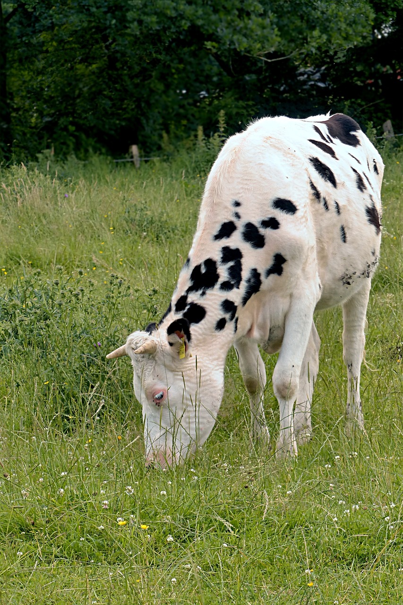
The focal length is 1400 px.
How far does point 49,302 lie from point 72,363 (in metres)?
1.28

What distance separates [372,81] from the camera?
29656 mm

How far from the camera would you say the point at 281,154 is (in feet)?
27.5

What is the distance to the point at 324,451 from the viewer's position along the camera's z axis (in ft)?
26.3

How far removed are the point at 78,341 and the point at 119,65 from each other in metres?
20.5

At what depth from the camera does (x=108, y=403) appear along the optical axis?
8.72 metres

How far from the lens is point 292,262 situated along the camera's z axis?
7.97m

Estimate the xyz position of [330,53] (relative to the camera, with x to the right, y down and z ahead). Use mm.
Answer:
(2523, -4856, 27187)

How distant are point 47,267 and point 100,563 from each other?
9.62 metres

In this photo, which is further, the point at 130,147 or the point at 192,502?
the point at 130,147

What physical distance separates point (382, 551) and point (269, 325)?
272 cm

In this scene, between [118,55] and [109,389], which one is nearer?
[109,389]

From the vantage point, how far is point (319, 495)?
264 inches

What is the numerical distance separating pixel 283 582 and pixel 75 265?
32.3 feet

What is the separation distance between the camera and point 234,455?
770 centimetres

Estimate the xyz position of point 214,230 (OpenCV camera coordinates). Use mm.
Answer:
(72, -407, 7887)

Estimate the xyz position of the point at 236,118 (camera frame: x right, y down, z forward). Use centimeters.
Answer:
(72, -372, 2831)

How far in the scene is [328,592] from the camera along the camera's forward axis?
5383 millimetres

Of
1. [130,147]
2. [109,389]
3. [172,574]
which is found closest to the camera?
[172,574]

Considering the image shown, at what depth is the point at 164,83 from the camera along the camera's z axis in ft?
99.4

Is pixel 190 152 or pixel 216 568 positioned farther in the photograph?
pixel 190 152

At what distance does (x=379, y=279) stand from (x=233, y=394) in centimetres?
490

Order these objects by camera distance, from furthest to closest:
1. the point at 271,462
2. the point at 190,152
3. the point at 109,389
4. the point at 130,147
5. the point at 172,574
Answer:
the point at 130,147
the point at 190,152
the point at 109,389
the point at 271,462
the point at 172,574
